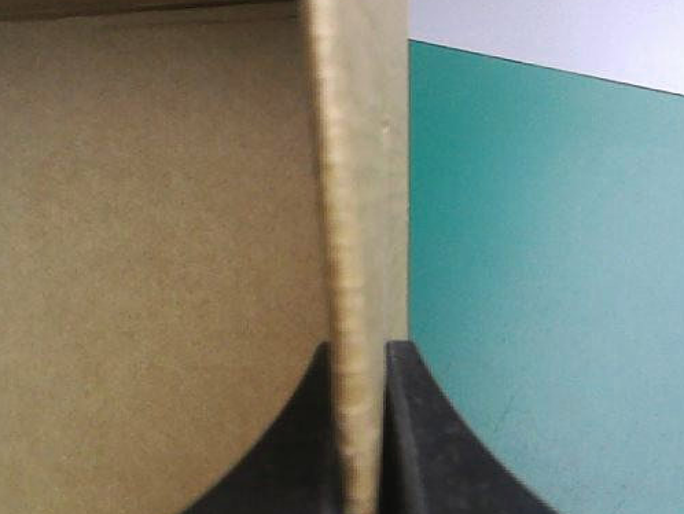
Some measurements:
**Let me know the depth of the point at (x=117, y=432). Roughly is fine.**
218 millimetres.

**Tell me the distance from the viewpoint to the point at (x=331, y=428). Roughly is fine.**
90 millimetres.

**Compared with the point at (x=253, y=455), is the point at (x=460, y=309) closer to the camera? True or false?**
False.

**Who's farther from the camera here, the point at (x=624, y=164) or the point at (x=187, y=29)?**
The point at (x=624, y=164).

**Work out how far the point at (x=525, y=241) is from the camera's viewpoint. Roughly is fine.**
515 millimetres.

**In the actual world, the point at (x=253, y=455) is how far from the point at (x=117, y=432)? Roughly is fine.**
149 millimetres.

